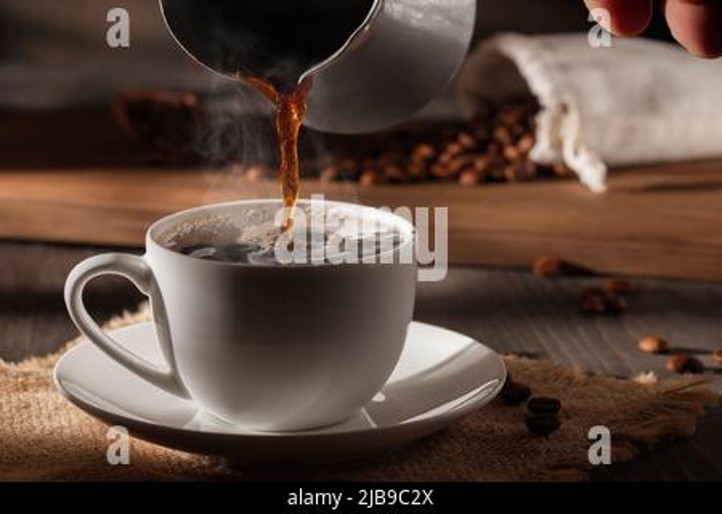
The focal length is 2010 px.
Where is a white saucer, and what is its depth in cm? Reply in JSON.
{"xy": [381, 426], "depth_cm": 65.1}
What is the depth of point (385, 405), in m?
0.686
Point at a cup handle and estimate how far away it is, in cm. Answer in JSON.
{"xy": [100, 336], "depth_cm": 66.7}
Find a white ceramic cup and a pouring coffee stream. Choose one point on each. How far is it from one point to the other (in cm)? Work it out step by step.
White ceramic cup: pixel (262, 326), depth ≈ 63.8 cm
Pouring coffee stream: pixel (287, 137), depth ≈ 69.3 cm
Gap across the image ≈ 6.4 cm
Depth gap = 69.3 - 63.8 = 5.5 cm
Distance = √(gap across the image² + depth gap²) = √(6.4² + 5.5²) = 8.4 cm
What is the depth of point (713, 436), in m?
0.699
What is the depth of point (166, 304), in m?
0.658
